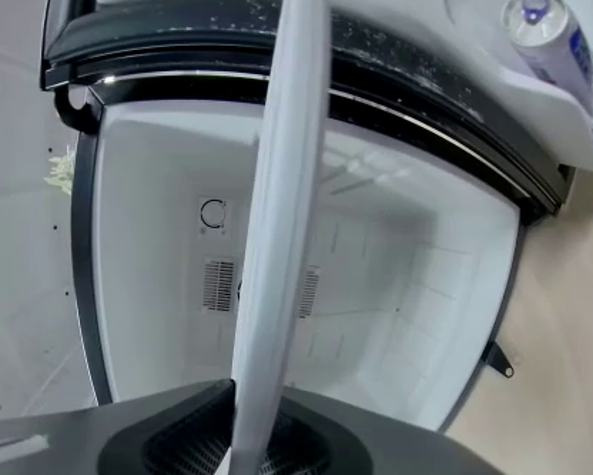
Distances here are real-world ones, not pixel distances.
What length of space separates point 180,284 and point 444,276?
425mm

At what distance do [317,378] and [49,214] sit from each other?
382.8cm

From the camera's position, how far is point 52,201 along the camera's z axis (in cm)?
190.3

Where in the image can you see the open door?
(432, 9)

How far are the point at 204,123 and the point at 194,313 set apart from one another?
0.319 metres

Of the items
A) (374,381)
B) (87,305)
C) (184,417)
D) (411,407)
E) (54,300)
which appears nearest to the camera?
(184,417)

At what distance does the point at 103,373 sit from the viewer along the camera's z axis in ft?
0.387

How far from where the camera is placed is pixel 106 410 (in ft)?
0.136

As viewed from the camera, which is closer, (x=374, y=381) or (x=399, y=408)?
(x=399, y=408)

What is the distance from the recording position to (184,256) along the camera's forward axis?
12.92 inches

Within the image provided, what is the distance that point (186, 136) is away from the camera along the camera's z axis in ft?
0.519

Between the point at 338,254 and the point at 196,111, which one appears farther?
the point at 338,254

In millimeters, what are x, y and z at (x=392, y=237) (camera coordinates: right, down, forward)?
(184, -4, 416)

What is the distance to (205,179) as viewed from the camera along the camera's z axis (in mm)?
295

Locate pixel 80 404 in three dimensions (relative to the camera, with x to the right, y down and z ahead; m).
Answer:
(-2.753, 2.094, 1.358)

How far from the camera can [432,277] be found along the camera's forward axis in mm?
334

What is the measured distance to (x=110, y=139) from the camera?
0.118 metres

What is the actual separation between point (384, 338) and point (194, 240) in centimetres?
40.9
